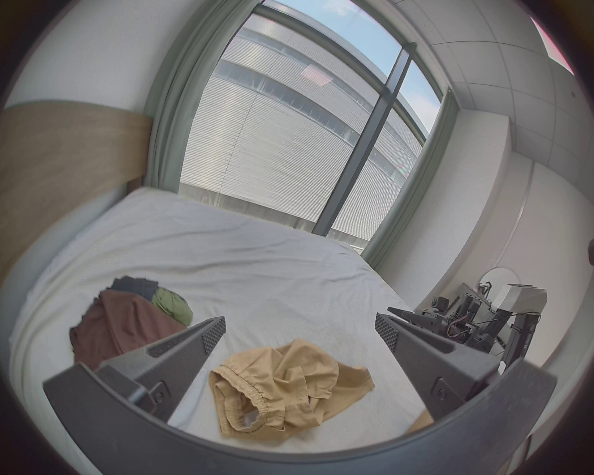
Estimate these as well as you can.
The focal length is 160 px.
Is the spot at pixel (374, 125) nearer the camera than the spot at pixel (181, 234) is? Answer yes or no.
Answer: No
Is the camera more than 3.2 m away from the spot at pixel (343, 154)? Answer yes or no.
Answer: No
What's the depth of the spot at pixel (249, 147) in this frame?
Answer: ~1.09 m
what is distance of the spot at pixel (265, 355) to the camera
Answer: ~0.33 m
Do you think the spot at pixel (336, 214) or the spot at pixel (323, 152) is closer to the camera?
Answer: The spot at pixel (323, 152)
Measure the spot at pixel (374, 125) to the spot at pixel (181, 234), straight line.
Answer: ~1.76 m
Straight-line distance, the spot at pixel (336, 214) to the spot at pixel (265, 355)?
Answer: ~1.42 m
